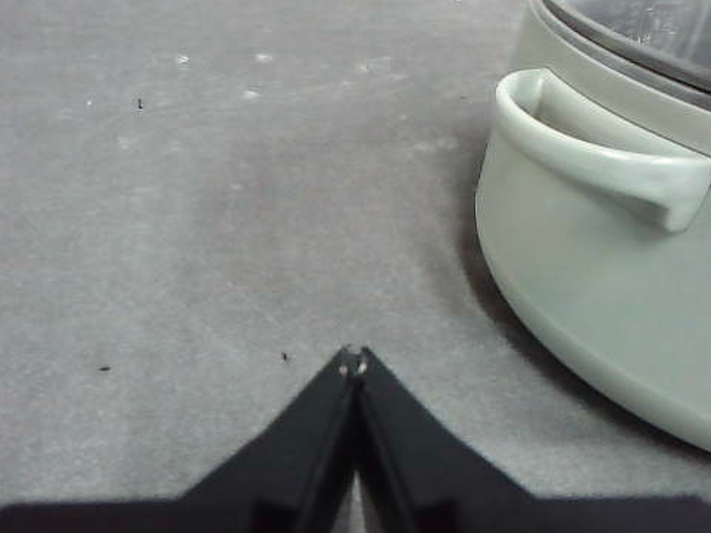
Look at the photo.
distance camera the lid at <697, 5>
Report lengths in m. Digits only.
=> 0.323
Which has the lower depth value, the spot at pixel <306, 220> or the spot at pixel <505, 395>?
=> spot at pixel <505, 395>
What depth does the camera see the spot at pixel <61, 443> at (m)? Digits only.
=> 0.241
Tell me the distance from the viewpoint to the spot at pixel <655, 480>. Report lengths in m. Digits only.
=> 0.246
